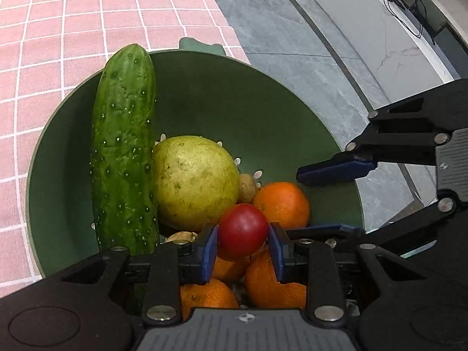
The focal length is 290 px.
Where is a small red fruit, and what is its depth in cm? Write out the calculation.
Location: (243, 225)
Edge pixels: (242, 256), (243, 203)
Size in the image = √((243 - 242)² + (256 - 203)²) = 53 px
Actual size ≈ 2.8 cm
Depth = focal length · actual size / size in the image = 290 · 2.8 / 53 = 15.3 cm
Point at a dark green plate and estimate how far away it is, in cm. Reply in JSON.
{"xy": [211, 96], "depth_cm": 20.9}
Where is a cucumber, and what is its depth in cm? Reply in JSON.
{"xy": [125, 207], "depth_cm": 13.2}
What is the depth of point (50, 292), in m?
0.057
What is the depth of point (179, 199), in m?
0.161
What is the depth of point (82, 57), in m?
0.233
